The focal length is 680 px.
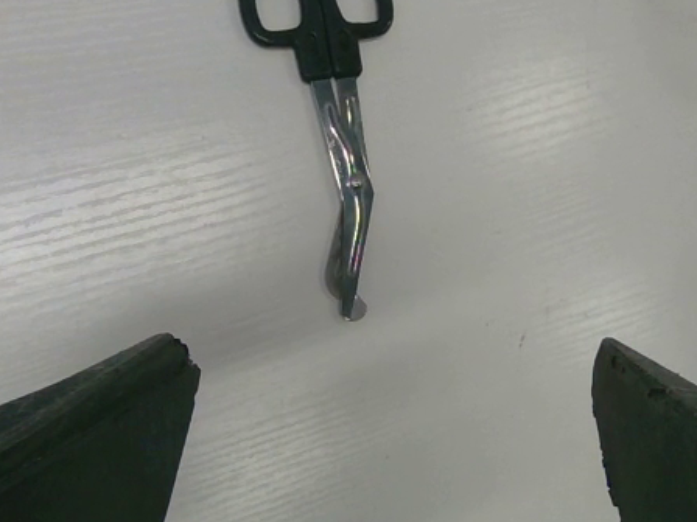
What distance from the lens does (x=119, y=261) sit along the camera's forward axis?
255mm

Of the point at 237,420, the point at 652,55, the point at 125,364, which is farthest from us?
the point at 652,55

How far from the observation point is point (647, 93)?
32.2cm

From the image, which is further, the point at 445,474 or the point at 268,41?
the point at 445,474

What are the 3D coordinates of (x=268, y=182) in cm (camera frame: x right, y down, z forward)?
(-3.1, -3.1, 27.1)

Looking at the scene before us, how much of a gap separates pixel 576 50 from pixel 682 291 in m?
0.131

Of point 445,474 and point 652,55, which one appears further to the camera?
point 652,55

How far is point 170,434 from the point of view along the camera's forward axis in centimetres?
13.7

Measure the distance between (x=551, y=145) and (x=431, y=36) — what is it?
0.074 meters

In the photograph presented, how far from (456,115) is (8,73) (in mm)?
172

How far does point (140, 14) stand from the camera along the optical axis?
10.20 inches

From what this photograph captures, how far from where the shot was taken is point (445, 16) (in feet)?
0.961

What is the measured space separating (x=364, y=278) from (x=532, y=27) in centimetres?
14.1

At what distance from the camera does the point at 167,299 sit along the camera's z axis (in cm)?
25.9

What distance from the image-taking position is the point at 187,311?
0.857 ft

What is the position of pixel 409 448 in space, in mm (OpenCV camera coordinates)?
(27, 80, 285)

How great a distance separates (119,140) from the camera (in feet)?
0.840

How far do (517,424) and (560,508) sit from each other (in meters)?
0.047

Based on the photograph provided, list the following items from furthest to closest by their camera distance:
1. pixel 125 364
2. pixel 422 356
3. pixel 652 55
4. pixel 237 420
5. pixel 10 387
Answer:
pixel 652 55 → pixel 422 356 → pixel 237 420 → pixel 10 387 → pixel 125 364

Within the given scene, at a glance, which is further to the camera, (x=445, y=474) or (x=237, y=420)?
(x=445, y=474)

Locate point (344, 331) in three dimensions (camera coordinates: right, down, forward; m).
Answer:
(-0.001, 0.029, 0.278)

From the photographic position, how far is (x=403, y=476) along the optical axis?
0.284 metres

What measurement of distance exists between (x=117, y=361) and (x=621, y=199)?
0.262 metres
